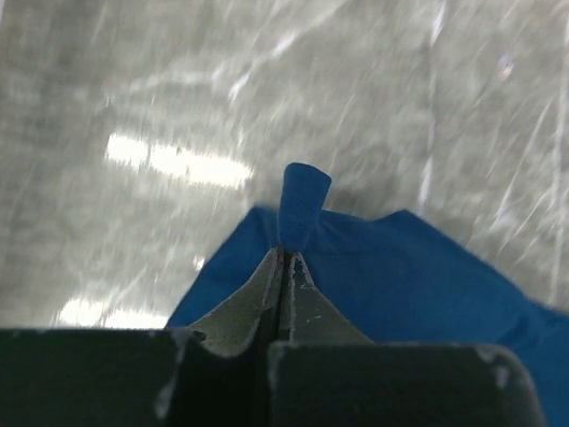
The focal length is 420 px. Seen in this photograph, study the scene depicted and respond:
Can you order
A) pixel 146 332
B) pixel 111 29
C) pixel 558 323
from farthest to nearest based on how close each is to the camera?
pixel 558 323, pixel 111 29, pixel 146 332

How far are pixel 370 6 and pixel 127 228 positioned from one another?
0.221m

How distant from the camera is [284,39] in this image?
27.9 centimetres

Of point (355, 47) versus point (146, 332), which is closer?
point (146, 332)

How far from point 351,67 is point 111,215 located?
18.8 cm

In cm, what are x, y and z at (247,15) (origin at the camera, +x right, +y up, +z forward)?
(-2.4, 13.1, 27.7)

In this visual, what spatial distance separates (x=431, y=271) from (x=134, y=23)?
25.0 cm

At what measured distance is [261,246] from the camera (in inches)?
11.18

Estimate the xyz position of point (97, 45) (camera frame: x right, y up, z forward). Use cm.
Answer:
(-12.0, 10.8, 27.3)

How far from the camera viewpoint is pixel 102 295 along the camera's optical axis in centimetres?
28.3

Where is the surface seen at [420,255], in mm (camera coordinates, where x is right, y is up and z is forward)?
(89, -27, 271)

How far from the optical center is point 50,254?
0.279 metres

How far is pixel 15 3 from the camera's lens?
268 millimetres

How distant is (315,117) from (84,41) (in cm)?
15.6

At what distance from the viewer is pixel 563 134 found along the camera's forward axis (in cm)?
29.4

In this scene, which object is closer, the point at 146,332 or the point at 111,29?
the point at 146,332

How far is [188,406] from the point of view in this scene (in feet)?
0.133

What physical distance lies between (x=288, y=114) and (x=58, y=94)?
0.148 meters

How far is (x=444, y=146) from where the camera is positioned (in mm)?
290

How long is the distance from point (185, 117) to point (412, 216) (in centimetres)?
16.7

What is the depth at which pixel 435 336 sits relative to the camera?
0.870ft

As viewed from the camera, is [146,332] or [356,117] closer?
[146,332]

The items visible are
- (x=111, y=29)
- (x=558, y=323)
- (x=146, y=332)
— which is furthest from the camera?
(x=558, y=323)
